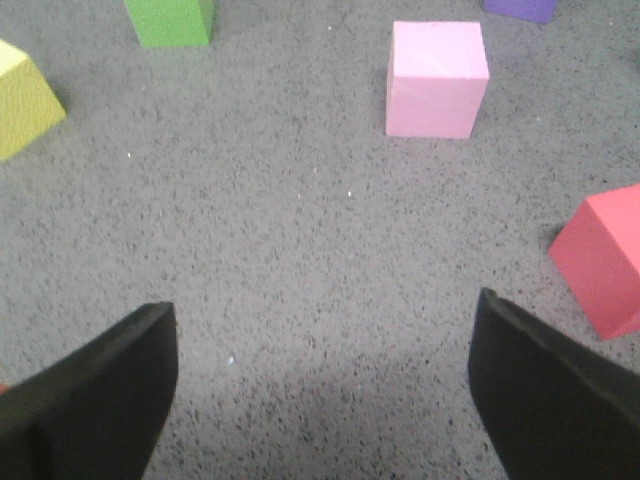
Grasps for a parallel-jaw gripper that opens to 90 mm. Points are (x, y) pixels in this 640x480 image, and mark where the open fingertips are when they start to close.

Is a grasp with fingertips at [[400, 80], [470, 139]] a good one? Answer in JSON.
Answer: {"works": false, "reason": "finger_hits_object"}

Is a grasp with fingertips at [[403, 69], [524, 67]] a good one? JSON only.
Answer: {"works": false, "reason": "finger_hits_object"}

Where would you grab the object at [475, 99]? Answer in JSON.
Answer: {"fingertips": [[375, 81], [489, 85]]}

